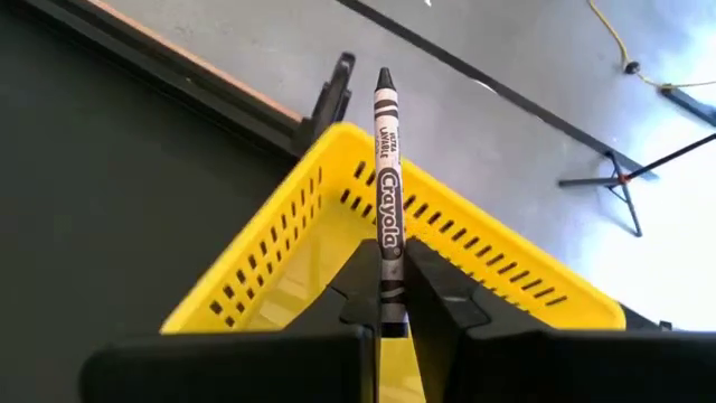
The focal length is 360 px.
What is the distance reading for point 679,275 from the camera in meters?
1.42

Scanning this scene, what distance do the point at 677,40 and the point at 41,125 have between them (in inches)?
118.63

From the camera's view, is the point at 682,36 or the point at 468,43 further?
the point at 682,36

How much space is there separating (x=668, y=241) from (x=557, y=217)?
1.783 ft

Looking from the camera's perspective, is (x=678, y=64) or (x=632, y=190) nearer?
(x=632, y=190)

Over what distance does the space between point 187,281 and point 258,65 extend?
47.98 inches

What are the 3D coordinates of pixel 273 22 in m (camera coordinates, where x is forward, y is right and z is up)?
(1.351, -0.312, 0.654)

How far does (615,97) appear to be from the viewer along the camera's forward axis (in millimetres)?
1772

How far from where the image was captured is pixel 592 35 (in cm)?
194.0

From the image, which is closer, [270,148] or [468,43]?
[270,148]

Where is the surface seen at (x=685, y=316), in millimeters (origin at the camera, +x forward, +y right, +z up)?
(1346, 1225, -440)

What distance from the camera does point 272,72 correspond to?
126.0 cm

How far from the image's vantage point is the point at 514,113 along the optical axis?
152.5 cm

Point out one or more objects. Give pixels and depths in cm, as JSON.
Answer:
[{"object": "grey crayon", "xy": [387, 191], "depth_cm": 11.1}, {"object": "yellow basket", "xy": [280, 242], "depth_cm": 16.0}]

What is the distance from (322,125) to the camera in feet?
0.64

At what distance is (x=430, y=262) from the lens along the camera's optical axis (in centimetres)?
8.9

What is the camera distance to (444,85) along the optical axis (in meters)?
1.48

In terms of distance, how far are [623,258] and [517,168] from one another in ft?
1.73
